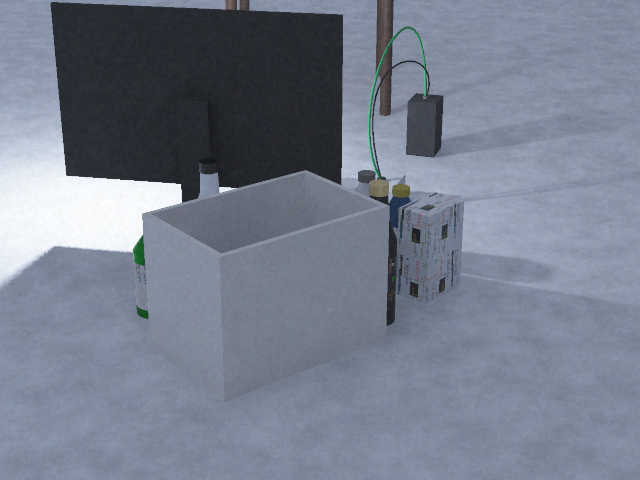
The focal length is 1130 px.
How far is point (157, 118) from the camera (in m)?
2.008
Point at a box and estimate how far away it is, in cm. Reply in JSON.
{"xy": [429, 246], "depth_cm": 182.0}
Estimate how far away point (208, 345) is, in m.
1.573
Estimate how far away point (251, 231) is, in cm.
176.2
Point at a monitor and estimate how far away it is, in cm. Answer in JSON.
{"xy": [198, 93], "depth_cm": 197.5}
